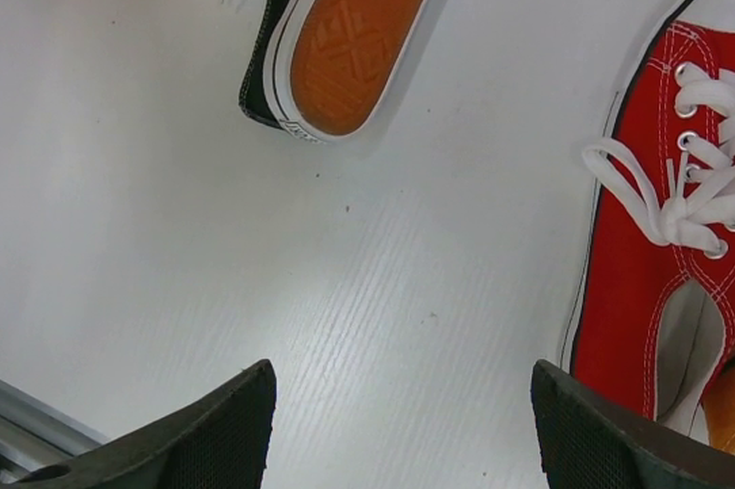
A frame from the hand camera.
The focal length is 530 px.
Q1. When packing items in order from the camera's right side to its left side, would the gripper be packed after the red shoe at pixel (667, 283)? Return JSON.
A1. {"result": "yes"}

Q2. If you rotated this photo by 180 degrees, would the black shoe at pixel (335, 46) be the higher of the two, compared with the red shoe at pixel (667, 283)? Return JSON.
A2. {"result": "no"}

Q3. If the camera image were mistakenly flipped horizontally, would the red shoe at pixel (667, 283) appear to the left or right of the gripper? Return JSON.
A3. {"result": "left"}

